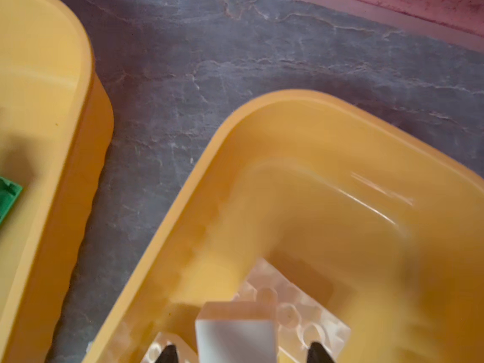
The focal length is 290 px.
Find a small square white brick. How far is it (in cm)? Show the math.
Location: (235, 327)
Opposite edges: (199, 362), (277, 359)
Apparent size = √((277 - 199)² + (362 - 359)²) = 78 px
Actual size ≈ 3.0 cm
Distance from the camera = focal length × actual size / apparent size = 290 × 3.0 / 78 = 11.2 cm
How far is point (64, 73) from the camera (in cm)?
20.0
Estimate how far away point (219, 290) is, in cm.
18.3
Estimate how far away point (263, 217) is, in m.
0.194
